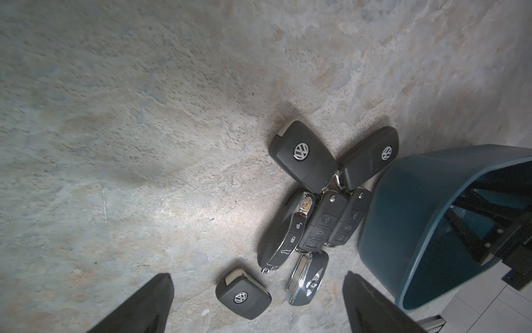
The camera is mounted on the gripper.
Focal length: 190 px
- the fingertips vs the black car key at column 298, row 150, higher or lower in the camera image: lower
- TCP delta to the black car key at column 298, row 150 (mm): right 28, up 42, forward 65
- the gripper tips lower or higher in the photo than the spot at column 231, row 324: higher
